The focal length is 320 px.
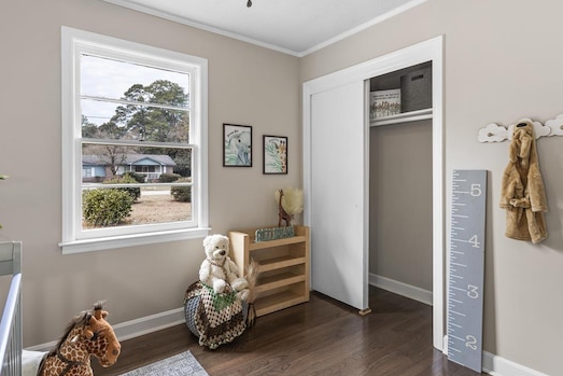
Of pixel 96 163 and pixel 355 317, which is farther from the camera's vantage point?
pixel 355 317

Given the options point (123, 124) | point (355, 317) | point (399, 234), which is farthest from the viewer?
point (399, 234)

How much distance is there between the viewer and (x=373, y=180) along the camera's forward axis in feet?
12.2

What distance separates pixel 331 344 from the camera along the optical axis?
2400 mm

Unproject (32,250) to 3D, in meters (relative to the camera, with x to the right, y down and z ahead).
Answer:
(-1.64, 0.41, 2.00)

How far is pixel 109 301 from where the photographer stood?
2.31 metres

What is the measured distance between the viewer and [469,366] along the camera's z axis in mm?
2161

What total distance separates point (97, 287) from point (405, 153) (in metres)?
3.03

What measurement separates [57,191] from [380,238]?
3.10 m

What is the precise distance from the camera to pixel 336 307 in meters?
3.06

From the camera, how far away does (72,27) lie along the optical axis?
211 cm

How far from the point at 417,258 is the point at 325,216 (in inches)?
39.4

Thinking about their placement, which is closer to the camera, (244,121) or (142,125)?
(142,125)

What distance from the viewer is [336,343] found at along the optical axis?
242 cm

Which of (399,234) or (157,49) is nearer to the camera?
(157,49)

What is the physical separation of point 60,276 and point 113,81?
1469mm

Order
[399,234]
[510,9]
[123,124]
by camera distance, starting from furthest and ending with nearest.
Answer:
[399,234], [123,124], [510,9]

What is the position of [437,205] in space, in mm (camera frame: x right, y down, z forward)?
(1096, 121, 2380)

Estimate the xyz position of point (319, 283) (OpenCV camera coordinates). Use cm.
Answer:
(38, 99, 338)

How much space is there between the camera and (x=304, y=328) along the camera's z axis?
8.66ft

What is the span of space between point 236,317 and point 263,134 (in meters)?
1.69

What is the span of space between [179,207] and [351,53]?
2.05 metres

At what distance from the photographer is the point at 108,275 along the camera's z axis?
7.54 ft
